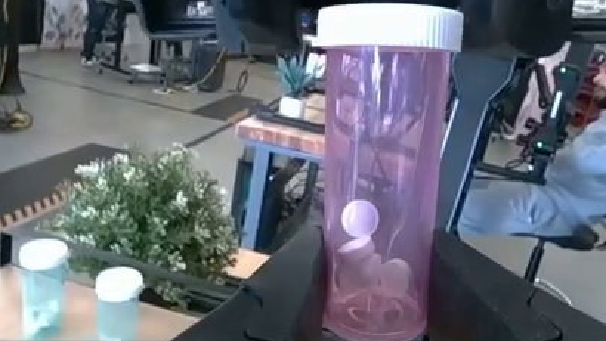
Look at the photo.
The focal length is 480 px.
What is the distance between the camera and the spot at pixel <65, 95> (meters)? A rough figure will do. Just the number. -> 4.7
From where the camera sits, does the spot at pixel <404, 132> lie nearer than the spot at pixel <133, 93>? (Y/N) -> Y
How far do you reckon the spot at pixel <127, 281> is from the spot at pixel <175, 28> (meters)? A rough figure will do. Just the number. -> 0.2
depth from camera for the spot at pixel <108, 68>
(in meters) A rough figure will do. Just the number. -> 5.8
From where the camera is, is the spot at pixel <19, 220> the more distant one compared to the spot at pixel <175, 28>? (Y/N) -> Y
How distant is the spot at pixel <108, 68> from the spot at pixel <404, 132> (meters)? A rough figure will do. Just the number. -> 6.3
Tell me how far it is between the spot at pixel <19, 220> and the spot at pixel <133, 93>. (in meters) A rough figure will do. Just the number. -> 3.0
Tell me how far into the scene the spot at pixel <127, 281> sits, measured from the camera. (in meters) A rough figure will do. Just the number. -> 0.3
